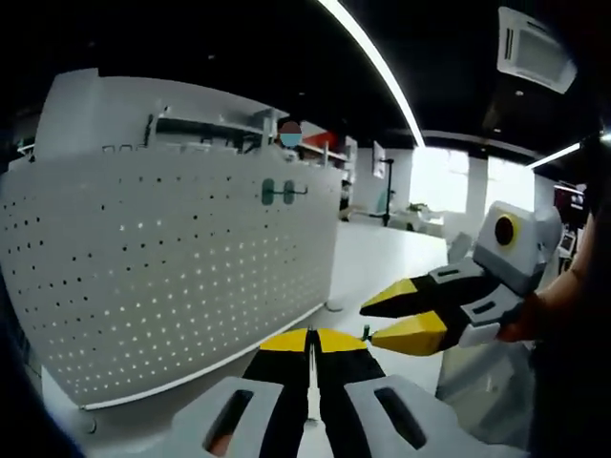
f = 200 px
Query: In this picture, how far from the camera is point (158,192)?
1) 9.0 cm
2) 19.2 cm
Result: 2
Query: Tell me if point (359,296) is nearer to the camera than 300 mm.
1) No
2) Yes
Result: 1
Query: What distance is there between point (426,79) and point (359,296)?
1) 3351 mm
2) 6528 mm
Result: 1
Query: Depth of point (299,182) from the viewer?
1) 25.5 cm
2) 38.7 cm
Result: 2
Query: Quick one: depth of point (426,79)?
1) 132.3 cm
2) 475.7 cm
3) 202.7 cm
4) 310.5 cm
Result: 3
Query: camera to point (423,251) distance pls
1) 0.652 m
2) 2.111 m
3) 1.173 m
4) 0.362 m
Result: 3
